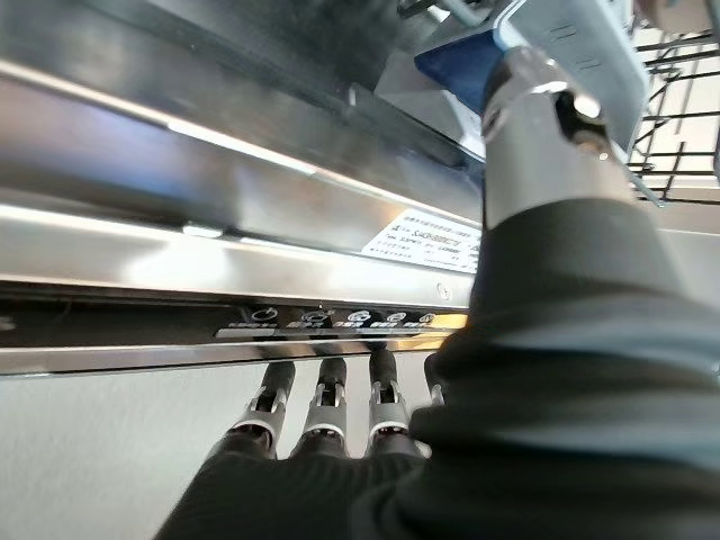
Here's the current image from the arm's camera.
The picture puts the spot at column 645, row 357 at a depth of 46 millimeters.
